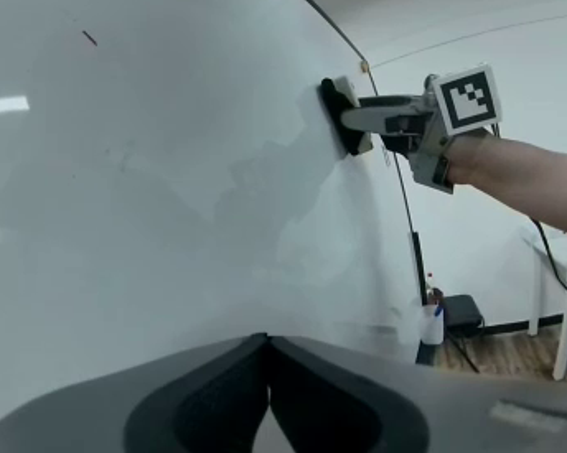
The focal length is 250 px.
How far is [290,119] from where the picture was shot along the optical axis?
0.782ft

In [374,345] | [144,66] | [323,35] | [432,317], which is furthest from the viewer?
[432,317]

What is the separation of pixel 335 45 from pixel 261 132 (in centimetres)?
42.6

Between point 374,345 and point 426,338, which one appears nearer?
point 374,345

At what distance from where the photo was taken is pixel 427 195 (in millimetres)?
1672

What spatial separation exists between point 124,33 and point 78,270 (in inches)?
5.22

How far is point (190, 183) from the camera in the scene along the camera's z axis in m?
0.133

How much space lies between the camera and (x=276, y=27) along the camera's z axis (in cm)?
25.3

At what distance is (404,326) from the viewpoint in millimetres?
535

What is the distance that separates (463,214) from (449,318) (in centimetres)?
71.4

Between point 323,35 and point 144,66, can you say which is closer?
point 144,66

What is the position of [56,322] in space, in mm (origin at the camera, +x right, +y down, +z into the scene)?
(-86, 39, 71)

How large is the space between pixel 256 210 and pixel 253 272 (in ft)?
0.146

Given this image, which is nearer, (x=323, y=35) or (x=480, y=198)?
(x=323, y=35)

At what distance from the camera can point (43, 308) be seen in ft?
0.223

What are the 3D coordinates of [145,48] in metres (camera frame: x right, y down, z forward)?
(-0.080, -0.106, 0.114)

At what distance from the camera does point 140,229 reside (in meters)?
0.107

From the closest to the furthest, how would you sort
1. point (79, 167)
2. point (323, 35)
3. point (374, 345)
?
1. point (79, 167)
2. point (374, 345)
3. point (323, 35)

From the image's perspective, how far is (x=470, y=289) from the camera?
160.5cm

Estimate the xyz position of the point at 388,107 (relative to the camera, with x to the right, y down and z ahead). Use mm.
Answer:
(134, -148, 286)

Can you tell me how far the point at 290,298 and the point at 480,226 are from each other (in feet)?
6.276

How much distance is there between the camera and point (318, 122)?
0.965ft

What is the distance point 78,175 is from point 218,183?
0.081 metres
